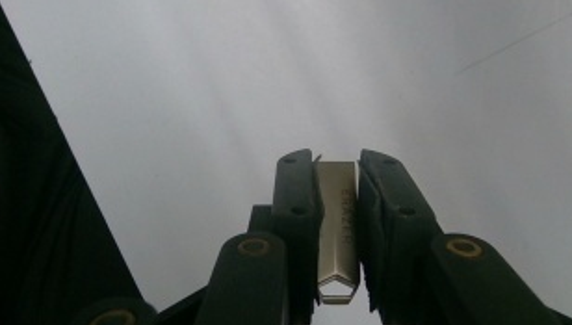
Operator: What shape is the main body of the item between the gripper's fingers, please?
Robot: A narrow, elongated rectangle
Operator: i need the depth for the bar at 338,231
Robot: Around 8.8cm.
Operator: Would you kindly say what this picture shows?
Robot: It shows a robot gripper's dark jaws closed around a small metallic object in front of a plain pale grey surface.
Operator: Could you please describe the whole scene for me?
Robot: A dark two-fingered gripper is holding a small metallic object with lettering on its side and a loop at one end. Behind it is a plain, pale grey surface with a few soft shadows. A dark area fills the left edge of the view.
